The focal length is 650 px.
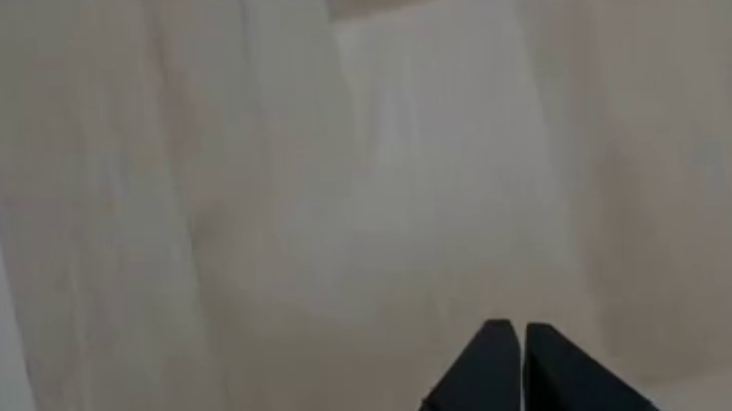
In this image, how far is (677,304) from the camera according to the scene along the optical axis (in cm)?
14.0

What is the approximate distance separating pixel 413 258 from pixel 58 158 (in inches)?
3.55

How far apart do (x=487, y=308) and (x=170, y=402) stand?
0.252ft

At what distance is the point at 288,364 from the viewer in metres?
0.152

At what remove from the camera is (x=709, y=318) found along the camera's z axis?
139 millimetres

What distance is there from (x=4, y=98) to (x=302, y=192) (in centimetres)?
7.8

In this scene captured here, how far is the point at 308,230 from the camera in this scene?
156mm

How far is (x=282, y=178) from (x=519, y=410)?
3.92 inches

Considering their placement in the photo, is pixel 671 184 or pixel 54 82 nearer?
pixel 671 184

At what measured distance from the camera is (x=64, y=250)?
16.5 cm

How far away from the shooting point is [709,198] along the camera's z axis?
0.143 m

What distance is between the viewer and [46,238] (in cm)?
16.6

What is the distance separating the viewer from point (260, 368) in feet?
0.501

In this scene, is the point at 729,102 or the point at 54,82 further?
the point at 54,82

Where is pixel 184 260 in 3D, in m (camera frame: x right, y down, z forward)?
(-0.042, 0.013, 0.160)

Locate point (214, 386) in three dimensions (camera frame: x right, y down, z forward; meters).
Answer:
(-0.035, 0.042, 0.154)

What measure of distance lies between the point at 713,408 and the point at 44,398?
155mm

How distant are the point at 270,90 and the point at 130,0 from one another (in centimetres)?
4.3

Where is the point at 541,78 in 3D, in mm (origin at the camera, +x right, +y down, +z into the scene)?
(43, -31, 154)

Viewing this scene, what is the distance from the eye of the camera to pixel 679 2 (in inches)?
5.99
